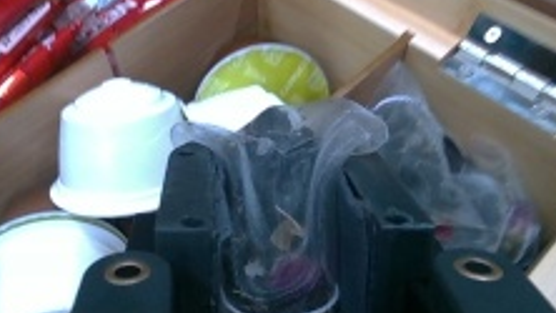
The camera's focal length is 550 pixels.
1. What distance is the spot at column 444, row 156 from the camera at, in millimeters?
It's roughly 167 mm from the lens.
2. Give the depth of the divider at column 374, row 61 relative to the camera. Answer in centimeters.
17.2 cm or so.
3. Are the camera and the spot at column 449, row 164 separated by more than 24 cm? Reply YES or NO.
NO
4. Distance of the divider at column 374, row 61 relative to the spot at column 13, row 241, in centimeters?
Close to 12.1 cm.
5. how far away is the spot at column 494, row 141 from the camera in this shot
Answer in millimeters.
Looks like 173 mm.
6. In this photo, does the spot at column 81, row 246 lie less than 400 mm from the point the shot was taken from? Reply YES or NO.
YES
